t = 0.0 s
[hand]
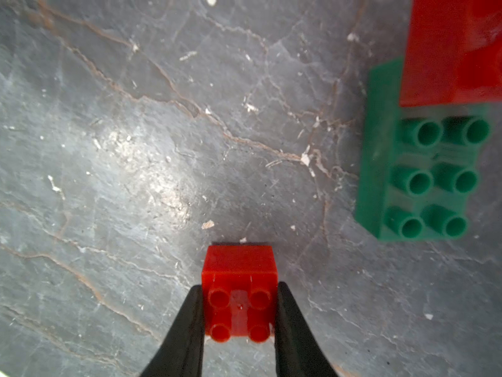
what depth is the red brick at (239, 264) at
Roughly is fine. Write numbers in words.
Nine centimetres

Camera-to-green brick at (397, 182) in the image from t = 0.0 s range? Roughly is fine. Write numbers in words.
Eight centimetres

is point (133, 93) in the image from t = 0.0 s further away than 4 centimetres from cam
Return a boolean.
True

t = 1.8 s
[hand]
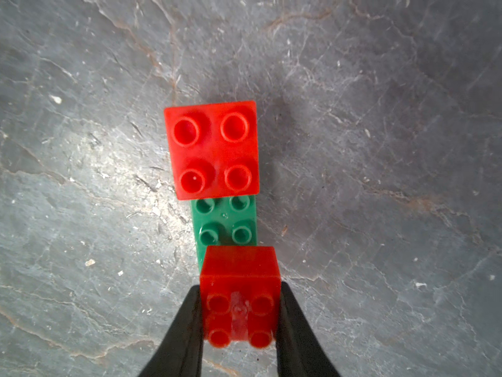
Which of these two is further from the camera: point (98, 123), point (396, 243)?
Point (396, 243)

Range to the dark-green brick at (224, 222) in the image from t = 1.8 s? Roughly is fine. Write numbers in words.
Ten centimetres

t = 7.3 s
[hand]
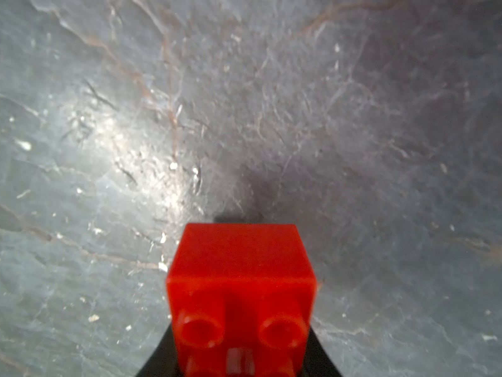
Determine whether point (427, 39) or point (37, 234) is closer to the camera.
Point (427, 39)

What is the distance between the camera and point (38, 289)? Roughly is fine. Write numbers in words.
Ten centimetres

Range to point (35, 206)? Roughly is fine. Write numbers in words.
Eight centimetres

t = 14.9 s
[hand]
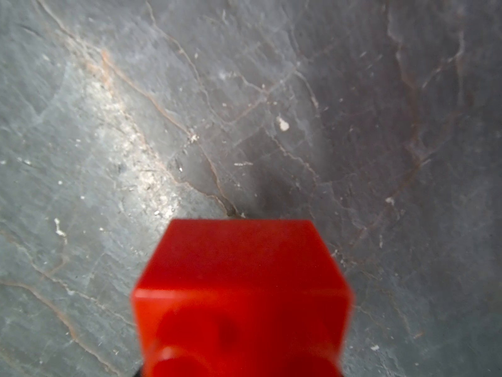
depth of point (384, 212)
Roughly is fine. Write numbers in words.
Ten centimetres

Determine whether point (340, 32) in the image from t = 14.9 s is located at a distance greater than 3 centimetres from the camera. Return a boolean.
True

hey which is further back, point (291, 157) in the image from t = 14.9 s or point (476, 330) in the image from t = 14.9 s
Point (476, 330) in the image from t = 14.9 s

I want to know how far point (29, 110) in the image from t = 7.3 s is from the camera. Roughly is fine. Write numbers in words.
Seven centimetres

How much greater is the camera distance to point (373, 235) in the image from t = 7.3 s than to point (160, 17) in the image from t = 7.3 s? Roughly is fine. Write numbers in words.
Three centimetres

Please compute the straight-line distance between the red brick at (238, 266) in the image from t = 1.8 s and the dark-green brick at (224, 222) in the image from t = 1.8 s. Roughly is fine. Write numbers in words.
Two centimetres

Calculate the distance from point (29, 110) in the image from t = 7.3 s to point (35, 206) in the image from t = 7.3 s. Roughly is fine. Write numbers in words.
Four centimetres

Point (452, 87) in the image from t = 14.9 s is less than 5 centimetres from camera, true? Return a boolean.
False

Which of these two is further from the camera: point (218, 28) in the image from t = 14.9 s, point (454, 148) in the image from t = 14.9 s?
Point (454, 148) in the image from t = 14.9 s

